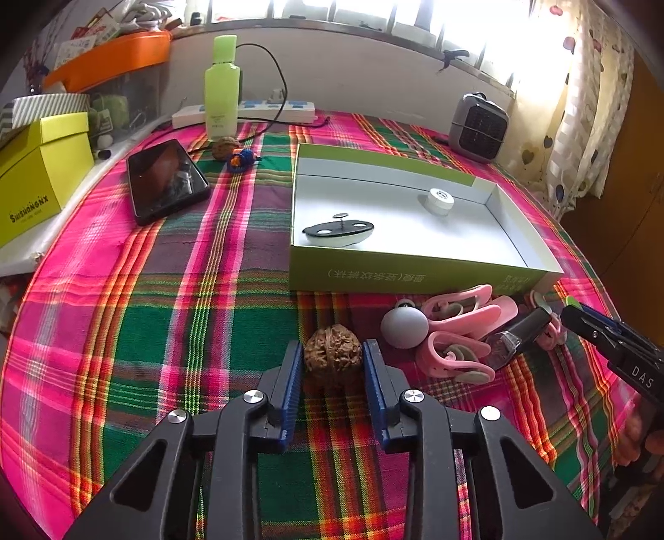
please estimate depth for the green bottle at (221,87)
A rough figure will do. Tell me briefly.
Looks like 229 millimetres.

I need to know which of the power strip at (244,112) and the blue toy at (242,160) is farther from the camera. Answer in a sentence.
That would be the power strip.

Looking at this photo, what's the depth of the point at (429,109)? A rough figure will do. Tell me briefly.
Approximately 530 millimetres.

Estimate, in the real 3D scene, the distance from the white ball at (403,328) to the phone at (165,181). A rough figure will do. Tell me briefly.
Approximately 241 millimetres.

